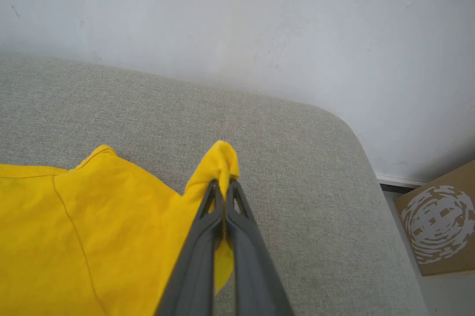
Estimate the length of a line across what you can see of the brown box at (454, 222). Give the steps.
Real size ≈ 25.4 cm
Edges: (450, 171), (458, 271)
Apparent size = √((458 − 450)² + (271 − 171)²) = 100 px
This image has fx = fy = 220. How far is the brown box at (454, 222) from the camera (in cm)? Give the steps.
Depth = focal length × real size / apparent size = 220 × 25.4 / 100 = 55.9 cm
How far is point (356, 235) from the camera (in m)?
0.219
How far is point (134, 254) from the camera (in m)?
0.153
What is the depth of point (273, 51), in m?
0.363
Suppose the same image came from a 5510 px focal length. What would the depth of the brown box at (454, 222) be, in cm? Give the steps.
Depth = focal length × real size / apparent size = 5510 × 25.4 / 100 = 1399.5 cm
